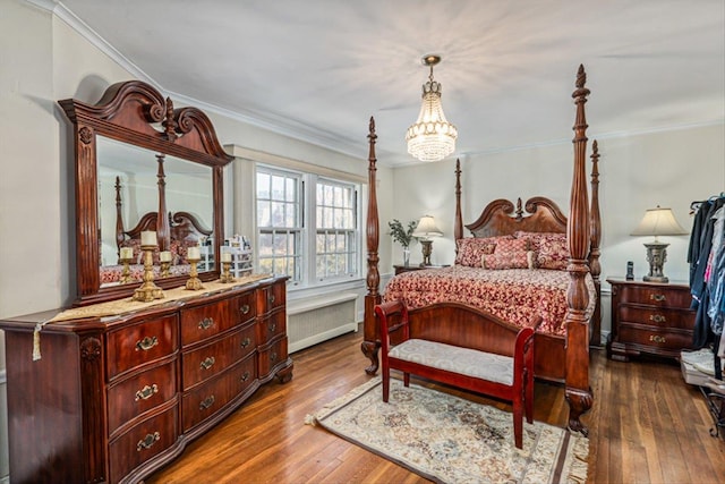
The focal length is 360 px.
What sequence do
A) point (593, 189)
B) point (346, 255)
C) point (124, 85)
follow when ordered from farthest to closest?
point (346, 255) → point (593, 189) → point (124, 85)

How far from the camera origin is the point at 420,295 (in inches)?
127

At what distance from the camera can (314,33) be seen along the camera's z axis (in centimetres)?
213

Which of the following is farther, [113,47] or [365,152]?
[365,152]

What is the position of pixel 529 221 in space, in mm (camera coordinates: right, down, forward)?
(2165, -264, 4680)

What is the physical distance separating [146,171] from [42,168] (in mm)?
688

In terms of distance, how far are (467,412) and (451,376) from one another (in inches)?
16.7

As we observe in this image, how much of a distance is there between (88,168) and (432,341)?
2.65 meters

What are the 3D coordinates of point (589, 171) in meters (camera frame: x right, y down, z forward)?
(2.75, -0.85, 4.38)

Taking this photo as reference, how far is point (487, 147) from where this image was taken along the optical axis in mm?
4898

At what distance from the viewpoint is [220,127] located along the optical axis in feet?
11.1

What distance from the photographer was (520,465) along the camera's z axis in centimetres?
200

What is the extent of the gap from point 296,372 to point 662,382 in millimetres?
3214

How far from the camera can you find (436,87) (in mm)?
2646

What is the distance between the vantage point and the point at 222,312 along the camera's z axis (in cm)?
244

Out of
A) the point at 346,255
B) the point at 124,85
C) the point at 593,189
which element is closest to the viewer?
the point at 124,85

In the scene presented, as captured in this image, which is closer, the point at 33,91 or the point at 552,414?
the point at 33,91

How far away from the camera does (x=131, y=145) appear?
239 cm

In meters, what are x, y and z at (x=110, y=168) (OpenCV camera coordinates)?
(-1.57, -0.46, 2.25)

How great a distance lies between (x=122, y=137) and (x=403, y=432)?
2.61 meters

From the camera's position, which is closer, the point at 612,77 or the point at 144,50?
the point at 144,50

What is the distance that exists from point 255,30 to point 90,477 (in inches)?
94.8

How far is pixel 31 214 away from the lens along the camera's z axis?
182 cm
